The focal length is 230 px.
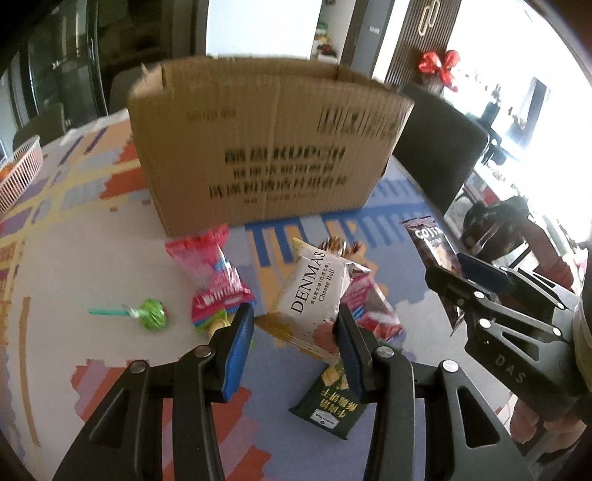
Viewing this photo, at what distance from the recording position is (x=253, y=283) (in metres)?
0.194

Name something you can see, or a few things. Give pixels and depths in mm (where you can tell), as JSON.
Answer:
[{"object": "open cardboard box", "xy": [270, 141], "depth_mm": 150}, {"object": "pink packet", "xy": [370, 307], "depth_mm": 181}, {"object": "patterned table", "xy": [93, 229]}, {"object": "red-pink packet", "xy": [215, 270], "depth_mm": 165}, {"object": "dark green packet", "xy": [329, 407], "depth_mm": 135}, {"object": "green lollipop", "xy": [154, 313], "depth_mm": 145}]

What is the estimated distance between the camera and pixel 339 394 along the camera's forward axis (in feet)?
0.458

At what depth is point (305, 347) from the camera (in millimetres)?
113

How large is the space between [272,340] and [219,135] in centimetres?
15.6

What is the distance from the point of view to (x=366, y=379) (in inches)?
2.56

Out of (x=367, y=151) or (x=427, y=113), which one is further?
(x=427, y=113)

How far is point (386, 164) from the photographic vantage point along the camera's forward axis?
0.203 meters

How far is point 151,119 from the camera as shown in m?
0.104

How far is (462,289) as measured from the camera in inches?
4.84

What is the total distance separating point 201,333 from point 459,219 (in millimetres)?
1943

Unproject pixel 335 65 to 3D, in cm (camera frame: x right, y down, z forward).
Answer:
(5.4, -23.6, 21.4)

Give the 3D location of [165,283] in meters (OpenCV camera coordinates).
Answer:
(-0.114, 0.029, 0.179)

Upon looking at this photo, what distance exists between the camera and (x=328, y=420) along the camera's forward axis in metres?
0.132

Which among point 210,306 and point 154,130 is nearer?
point 154,130

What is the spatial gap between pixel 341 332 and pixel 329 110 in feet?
0.471

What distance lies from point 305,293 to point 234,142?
111mm

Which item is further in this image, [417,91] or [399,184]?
[417,91]
